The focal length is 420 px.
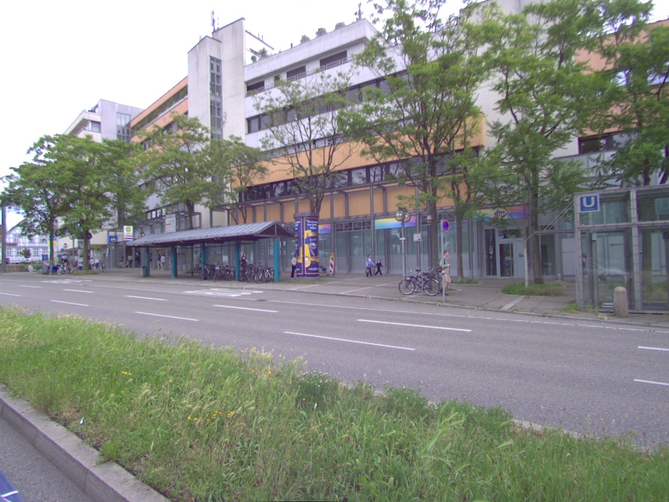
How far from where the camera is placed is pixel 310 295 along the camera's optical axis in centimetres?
1957

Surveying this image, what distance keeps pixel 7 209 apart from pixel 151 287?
26465 millimetres

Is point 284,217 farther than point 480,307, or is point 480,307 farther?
point 284,217

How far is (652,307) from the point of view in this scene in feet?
46.5

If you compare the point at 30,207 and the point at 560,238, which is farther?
the point at 30,207

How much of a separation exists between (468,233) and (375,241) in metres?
6.84

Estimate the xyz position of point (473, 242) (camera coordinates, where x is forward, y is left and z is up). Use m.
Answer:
(26.43, -8.51, 0.51)

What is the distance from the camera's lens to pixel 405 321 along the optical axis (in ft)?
37.3

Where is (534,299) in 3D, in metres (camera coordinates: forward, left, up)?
(16.49, -7.62, -1.78)

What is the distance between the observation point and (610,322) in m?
11.4

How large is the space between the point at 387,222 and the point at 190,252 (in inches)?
704

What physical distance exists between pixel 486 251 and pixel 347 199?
36.9 ft

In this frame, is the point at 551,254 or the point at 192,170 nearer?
the point at 551,254

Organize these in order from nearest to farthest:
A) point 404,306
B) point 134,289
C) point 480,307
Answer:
point 480,307
point 404,306
point 134,289

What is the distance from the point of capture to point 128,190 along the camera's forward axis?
37.6 metres

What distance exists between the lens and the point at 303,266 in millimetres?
25088

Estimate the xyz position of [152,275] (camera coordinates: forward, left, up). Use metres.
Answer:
(36.57, 16.43, -2.12)

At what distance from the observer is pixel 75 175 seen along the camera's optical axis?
36.5 meters

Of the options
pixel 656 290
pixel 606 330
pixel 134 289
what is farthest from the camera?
pixel 134 289

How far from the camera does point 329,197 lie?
3456 cm

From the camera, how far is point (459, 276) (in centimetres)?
2928

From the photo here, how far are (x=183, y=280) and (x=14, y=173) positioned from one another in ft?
72.9

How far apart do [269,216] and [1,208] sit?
27.3m
